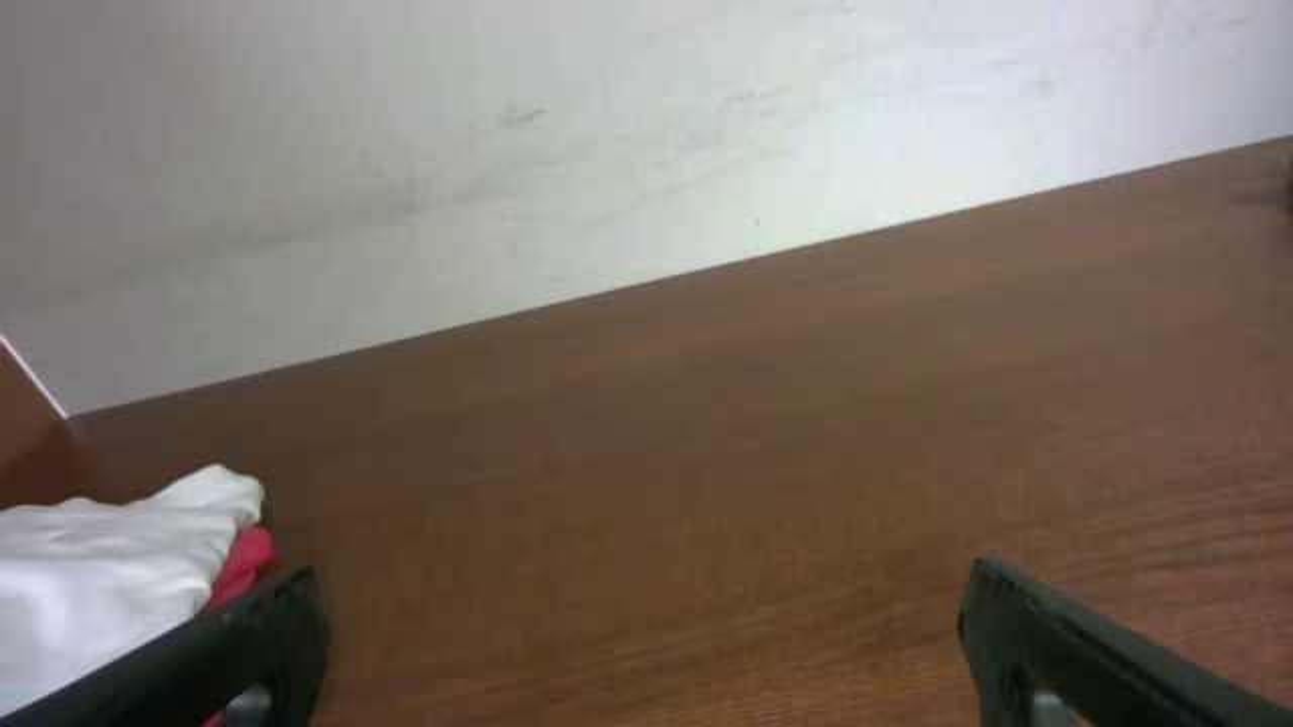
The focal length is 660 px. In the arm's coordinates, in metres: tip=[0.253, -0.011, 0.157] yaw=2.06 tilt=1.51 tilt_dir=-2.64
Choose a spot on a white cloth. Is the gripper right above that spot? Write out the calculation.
White cloth: at (110, 566)
Where the gripper would land: below the picture
Gap right in the picture ~ -0.276 m
Gap up in the picture ~ 0.147 m
Picture right, in the arm's axes = (cos(yaw), sin(yaw)) = (cos(2.06), sin(2.06)) = (-0.470, 0.883)
Picture up, in the arm's axes = (-sin(yaw), cos(yaw)) = (-0.883, -0.470)
Move = gap right * picture right + gap up * picture up = -0.276 * (-0.470, 0.883) + 0.147 * (-0.883, -0.470) = (0.000, -0.313) m
New position = tip + move = (0.253, -0.011) + (0.000, -0.313) = (0.253, -0.324) m
Distance to move = sqrt(0.000**2 + (-0.313)**2) = 0.313 m
Lined up (within 0.02 m)? 0.313 >= 0.02, so no
